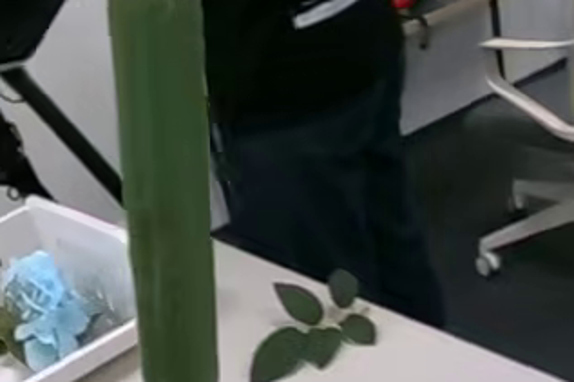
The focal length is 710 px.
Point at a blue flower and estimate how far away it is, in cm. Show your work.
Pixel: (51, 317)
Opposite edges: (18, 320), (74, 292)
Size in the image = √((74 - 18)² + (320 - 292)²) = 63 px
True size ≈ 6.7 cm
Depth = focal length · true size / size in the image = 710 · 6.7 / 63 = 75.5 cm
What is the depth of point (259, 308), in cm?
73.9
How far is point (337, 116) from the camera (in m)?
1.026
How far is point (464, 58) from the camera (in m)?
3.145
